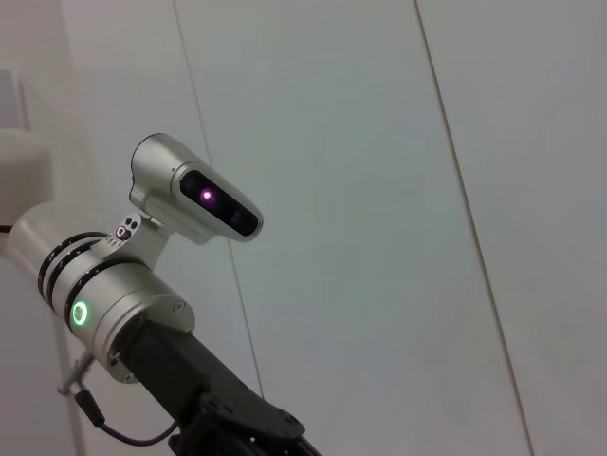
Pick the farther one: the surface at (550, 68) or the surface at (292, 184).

surface at (292, 184)

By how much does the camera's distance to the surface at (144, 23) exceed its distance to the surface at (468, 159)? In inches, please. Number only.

15.4

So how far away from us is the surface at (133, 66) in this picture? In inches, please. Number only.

36.9

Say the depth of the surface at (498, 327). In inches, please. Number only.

19.6

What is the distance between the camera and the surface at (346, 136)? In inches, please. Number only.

23.7

